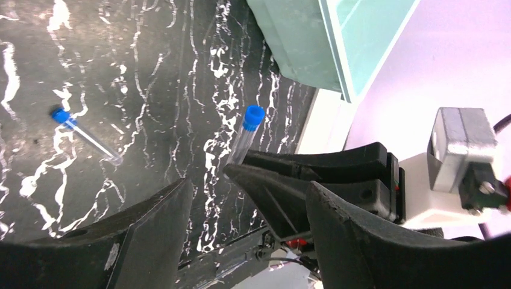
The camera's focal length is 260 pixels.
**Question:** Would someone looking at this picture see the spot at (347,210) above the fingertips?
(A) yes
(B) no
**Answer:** B

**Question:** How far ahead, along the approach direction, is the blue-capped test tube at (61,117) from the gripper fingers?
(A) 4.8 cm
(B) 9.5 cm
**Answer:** B

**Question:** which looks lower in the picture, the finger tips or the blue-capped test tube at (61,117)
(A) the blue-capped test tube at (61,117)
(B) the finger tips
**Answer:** B

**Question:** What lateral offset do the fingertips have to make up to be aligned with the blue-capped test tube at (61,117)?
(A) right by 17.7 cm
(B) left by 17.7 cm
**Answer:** B

